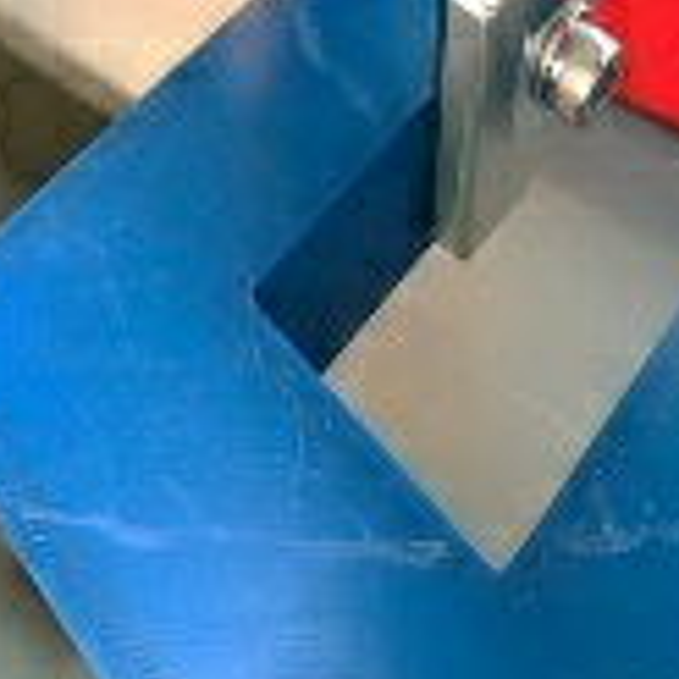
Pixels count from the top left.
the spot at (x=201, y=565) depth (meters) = 0.095
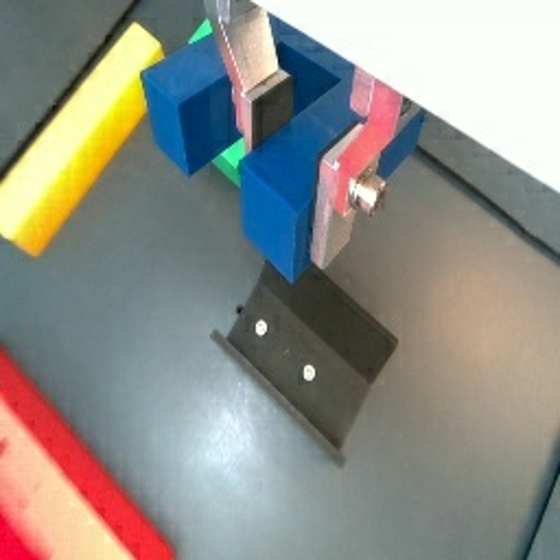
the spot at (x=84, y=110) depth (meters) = 0.325
